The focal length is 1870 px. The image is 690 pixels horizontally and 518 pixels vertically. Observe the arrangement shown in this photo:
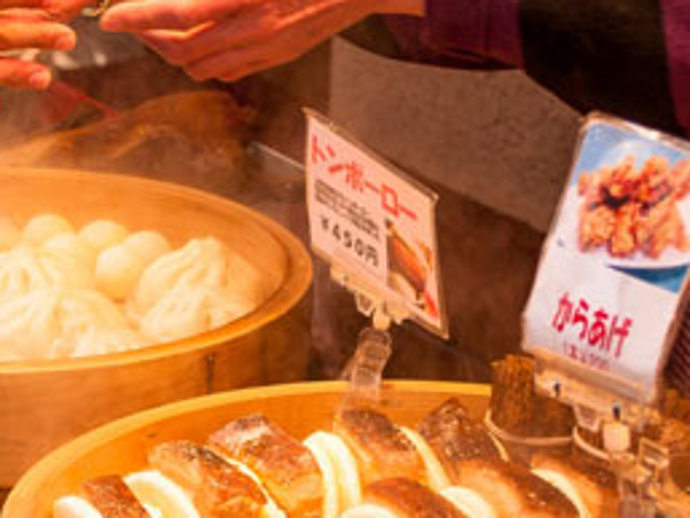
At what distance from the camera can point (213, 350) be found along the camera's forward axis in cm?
278

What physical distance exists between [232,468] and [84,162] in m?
1.56

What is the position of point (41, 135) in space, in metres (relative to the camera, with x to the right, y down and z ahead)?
(-0.65, -0.27, 4.01)

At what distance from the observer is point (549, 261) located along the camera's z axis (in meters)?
1.76

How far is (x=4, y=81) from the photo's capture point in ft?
9.46

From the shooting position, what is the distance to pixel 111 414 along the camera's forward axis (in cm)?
266

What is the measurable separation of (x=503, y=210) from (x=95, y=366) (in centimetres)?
151

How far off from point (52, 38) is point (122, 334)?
18.5 inches

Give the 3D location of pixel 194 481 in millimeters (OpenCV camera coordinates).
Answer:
(-192, 284, 2368)

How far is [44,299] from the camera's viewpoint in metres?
3.00

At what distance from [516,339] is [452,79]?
90cm

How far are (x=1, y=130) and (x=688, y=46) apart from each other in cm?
231

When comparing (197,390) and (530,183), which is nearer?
(197,390)

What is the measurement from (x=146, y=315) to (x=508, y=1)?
1.16 metres

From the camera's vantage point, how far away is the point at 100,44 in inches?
185

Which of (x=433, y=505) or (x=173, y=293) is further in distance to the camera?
(x=173, y=293)

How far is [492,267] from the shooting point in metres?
3.81

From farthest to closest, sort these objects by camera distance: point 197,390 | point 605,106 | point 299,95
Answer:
point 299,95, point 197,390, point 605,106

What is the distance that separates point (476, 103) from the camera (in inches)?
157

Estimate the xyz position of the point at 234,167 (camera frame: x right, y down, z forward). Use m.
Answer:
(-0.22, -0.19, 3.80)

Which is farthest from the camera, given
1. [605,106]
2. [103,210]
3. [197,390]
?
[103,210]

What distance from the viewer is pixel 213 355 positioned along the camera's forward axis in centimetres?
278

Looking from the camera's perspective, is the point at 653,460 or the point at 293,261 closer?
the point at 653,460
